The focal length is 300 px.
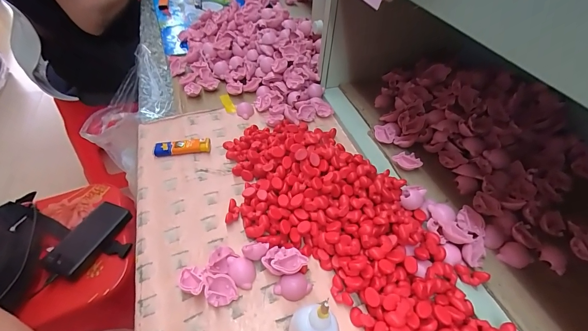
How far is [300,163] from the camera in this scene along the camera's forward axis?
0.37 metres

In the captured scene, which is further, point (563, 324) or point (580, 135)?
point (580, 135)

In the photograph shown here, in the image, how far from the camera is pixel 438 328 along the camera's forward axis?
27.4 cm

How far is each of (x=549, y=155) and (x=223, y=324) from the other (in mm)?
496

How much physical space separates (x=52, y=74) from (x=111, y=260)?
804 mm

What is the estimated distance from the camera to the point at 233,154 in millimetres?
424

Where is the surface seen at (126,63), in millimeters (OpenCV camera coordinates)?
(-535, -327, 954)

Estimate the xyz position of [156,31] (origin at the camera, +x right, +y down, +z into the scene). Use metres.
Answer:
(-0.363, -0.355, 0.789)

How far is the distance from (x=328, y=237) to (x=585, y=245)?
29.7 cm

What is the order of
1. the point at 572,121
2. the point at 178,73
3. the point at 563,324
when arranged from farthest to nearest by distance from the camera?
the point at 178,73 → the point at 572,121 → the point at 563,324

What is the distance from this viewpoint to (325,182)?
1.113ft

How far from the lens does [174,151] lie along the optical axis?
435 mm

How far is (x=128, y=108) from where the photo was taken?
826mm

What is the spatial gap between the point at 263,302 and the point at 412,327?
140 millimetres

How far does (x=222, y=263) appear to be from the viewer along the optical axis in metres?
0.32

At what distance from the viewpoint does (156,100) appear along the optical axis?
21.67 inches

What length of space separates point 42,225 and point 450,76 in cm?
83.4

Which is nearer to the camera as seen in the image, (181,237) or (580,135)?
(181,237)

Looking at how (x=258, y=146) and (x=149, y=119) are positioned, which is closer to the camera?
(x=258, y=146)

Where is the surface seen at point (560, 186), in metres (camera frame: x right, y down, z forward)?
(0.352, 0.028, 0.393)

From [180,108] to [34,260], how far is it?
405 mm

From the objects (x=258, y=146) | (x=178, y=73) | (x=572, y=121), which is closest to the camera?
(x=258, y=146)

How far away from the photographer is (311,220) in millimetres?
339
